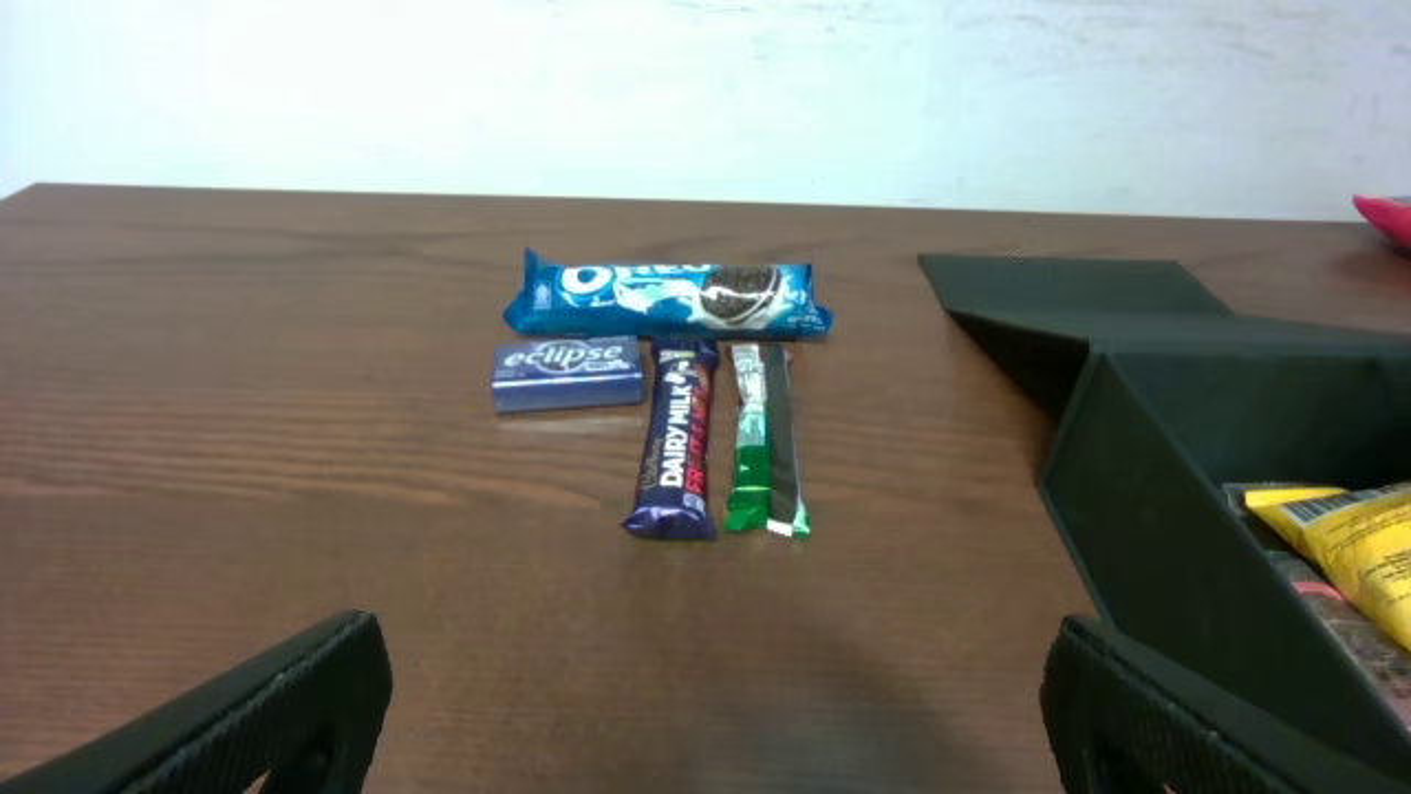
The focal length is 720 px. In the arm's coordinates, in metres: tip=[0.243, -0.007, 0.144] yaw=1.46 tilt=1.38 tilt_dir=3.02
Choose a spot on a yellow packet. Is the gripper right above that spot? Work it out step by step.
Yellow packet: pixel (1345, 528)
Where the gripper would land: below the image
Offset right in the image ≈ 0.272 m
Offset up in the image ≈ 0.150 m
Image right, in the arm's axes = (cos(yaw), sin(yaw)) = (cos(1.46), sin(1.46)) = (0.111, 0.994)
Image up, in the arm's axes = (-sin(yaw), cos(yaw)) = (-0.994, 0.111)
Move = offset right × image right + offset up × image up = 0.272 × (0.111, 0.994) + 0.150 × (-0.994, 0.111) = (-0.119, 0.287) m
Goal = tip + move = (0.243, -0.007) + (-0.119, 0.287) = (0.124, 0.280) m
Distance to move = √((-0.119)² + 0.287²) = 0.311 m
Lined up (within 0.02 m)? 0.311 ≥ 0.02, so no
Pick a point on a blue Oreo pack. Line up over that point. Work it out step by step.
Blue Oreo pack: pixel (713, 301)
Where the gripper would land: below the image
Offset right in the image ≈ 0.005 m
Offset up in the image ≈ 0.304 m
Image right, in the arm's axes = (cos(yaw), sin(yaw)) = (cos(1.46), sin(1.46)) = (0.111, 0.994)
Image up, in the arm's axes = (-sin(yaw), cos(yaw)) = (-0.994, 0.111)
Move = offset right × image right + offset up × image up = 0.005 × (0.111, 0.994) + 0.304 × (-0.994, 0.111) = (-0.302, 0.039) m
Goal = tip + move = (0.243, -0.007) + (-0.302, 0.039) = (-0.059, 0.032) m
Distance to move = √((-0.302)² + 0.039²) = 0.305 m
Lined up to begin with (within 0.02 m)? 0.305 ≥ 0.02, so no
